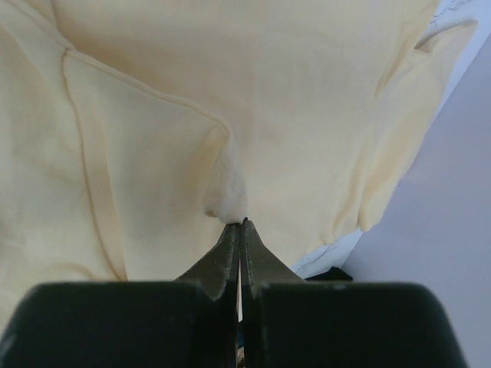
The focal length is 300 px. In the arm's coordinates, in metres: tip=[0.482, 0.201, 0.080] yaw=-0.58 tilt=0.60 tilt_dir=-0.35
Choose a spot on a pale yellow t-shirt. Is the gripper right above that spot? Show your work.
Pale yellow t-shirt: pixel (291, 84)
Spot straight below the gripper: (190, 168)
Offset right in the picture ~ 0.078 m
Offset up in the picture ~ 0.033 m
Picture right, in the arm's axes = (cos(yaw), sin(yaw)) = (cos(-0.58), sin(-0.58)) = (0.836, -0.548)
Picture up, in the arm's axes = (-sin(yaw), cos(yaw)) = (0.548, 0.836)
Move = offset right * picture right + offset up * picture up = 0.078 * (0.836, -0.548) + 0.033 * (0.548, 0.836) = (0.083, -0.015) m
Goal = tip + move = (0.482, 0.201) + (0.083, -0.015) = (0.565, 0.186) m
Distance to move = sqrt(0.083**2 + (-0.015)**2) = 0.084 m
Lined up (within 0.02 m)? 0.084 >= 0.02, so no
